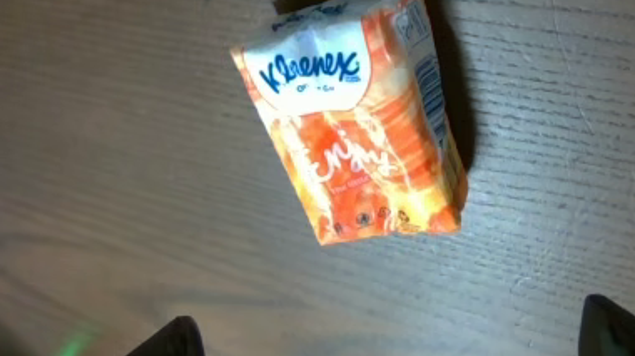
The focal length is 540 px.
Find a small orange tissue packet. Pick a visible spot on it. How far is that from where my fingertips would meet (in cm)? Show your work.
Where the fingertips would meet: at (374, 352), depth: about 9.5 cm
Small orange tissue packet: at (338, 66), depth: about 14.2 cm
Forward = object depth - fingertip depth = 14.2 - 9.5 = 4.7 cm
Right of the fingertips: about -1.0 cm
Down from the fingertips: about -5.8 cm
Straight-line distance = sqrt(forward^2 + right^2 + down^2) = sqrt(4.7^2 + (-1.0)^2 + (-5.8)^2) = 7.5 cm
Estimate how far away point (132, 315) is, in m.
0.31
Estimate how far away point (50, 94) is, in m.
0.23
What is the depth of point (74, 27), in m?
0.20
